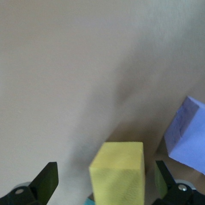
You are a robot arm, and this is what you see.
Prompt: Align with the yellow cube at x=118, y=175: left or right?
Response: right

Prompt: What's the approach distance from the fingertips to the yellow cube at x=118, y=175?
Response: ~19 mm

